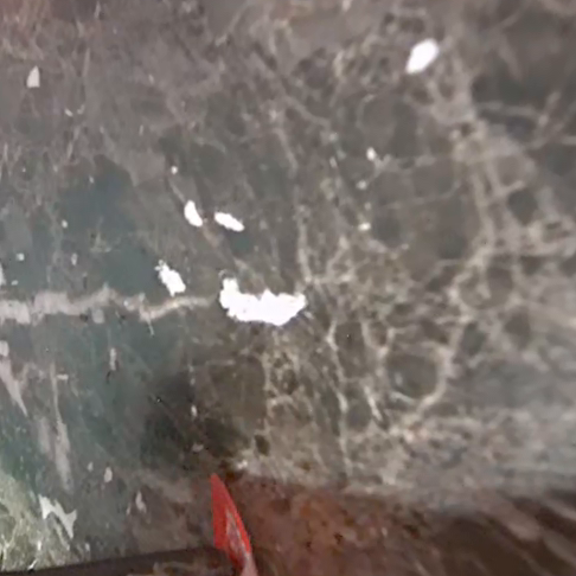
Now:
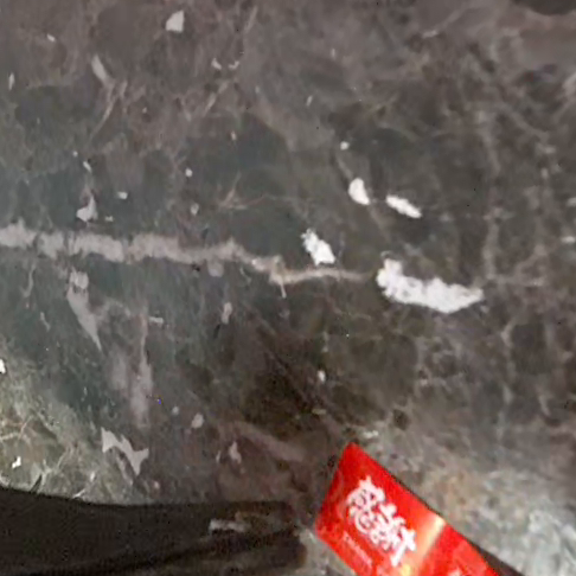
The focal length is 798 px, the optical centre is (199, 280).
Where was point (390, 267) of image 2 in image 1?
[228, 286]
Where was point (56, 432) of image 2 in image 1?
[6, 504]
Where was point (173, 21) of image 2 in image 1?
[32, 78]
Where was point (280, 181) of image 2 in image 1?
[132, 217]
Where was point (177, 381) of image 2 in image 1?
[86, 436]
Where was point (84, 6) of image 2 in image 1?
out of view
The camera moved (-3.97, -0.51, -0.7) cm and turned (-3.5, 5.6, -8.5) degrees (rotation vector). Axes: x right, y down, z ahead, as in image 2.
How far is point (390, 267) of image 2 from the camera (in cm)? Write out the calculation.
Same point in image 1: (228, 286)
Lens distortion: small
Corrected for the turn = (228, 286) rotated by (3.5, -5.6, 8.5) degrees = (153, 236)
Disparity in x = 153 − 390 = -237 px
Pixels from centre = 153 − 199 = -46 px
Depth = (focal length × move right − pixels from centre × move ahead) ÷ disparity = (798 × (-3.97) − (-46) × (-0.7)) ÷ (-237) = (-3168.06 − 32.2) ÷ (-237) = -3200.26 ÷ (-237) = 13.5 cm
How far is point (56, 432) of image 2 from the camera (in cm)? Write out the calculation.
Same point in image 1: (6, 504)
Lens distortion: small, but non-square pixels can throw off triangulation
Depth by eye ≈ 21.7 cm
